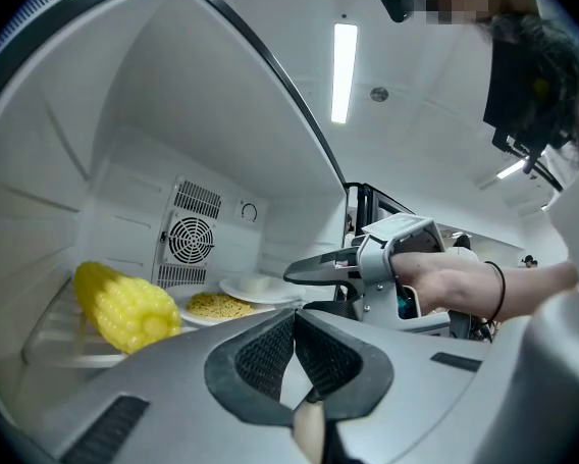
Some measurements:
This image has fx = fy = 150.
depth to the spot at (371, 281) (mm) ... 118
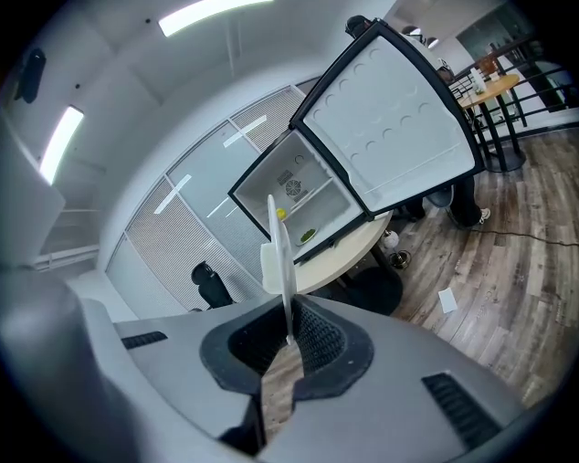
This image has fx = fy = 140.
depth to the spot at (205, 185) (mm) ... 1504
